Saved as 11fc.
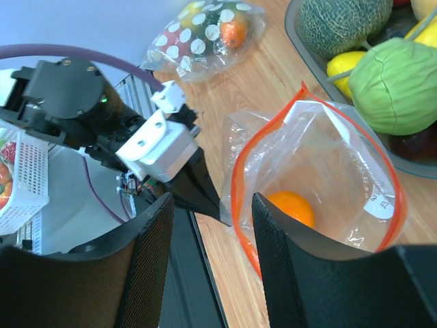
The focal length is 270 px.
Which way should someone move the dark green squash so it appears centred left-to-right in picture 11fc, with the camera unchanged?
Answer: Left.
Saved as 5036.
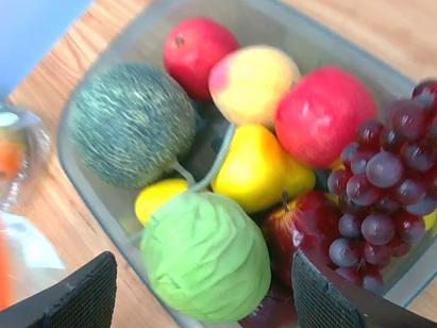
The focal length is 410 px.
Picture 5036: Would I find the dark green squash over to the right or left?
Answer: Left.
